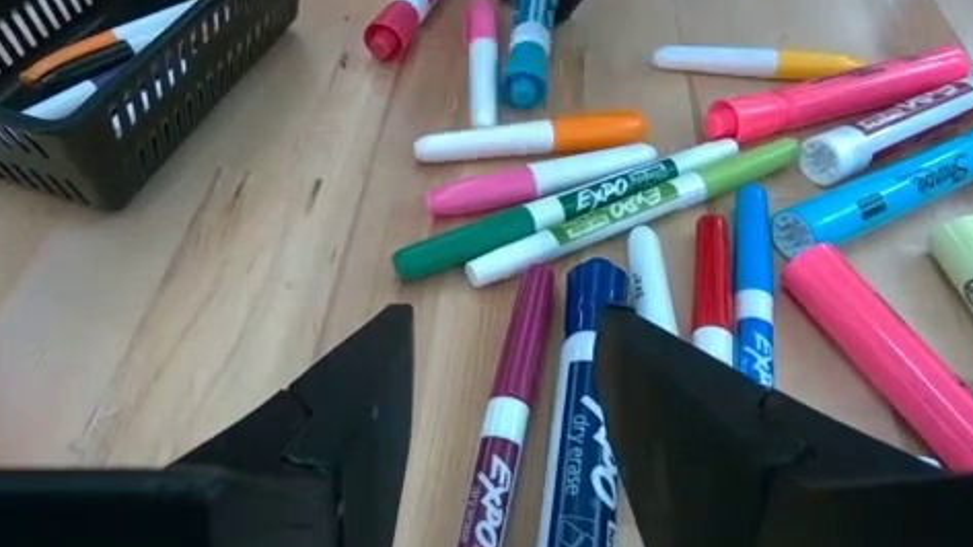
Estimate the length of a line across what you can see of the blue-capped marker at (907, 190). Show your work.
Real size ≈ 1.7 cm
Opposite edges: (895, 163), (915, 208)
Size in the image = √((915 − 895)² + (208 − 163)²) = 49 px
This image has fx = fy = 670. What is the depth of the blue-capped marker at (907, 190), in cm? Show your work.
Distance from the camera = focal length × real size ÷ size in the image = 670 × 1.7 ÷ 49 = 23.2 cm
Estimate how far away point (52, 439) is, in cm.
17.3
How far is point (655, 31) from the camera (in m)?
0.305
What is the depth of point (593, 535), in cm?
14.6
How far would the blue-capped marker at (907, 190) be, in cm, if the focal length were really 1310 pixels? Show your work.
Distance from the camera = focal length × real size ÷ size in the image = 1310 × 1.7 ÷ 49 = 45.4 cm
